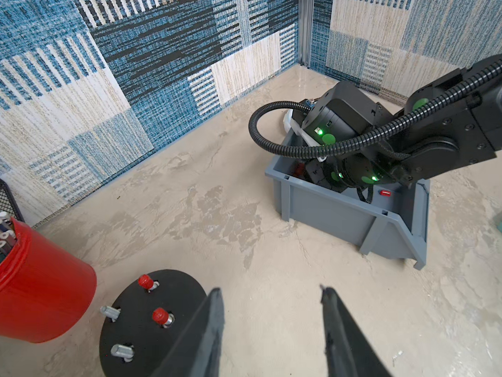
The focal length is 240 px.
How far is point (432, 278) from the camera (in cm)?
35.9
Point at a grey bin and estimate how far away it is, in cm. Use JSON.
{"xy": [385, 227], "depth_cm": 31.9}
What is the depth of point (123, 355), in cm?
22.2
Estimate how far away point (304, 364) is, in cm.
30.4
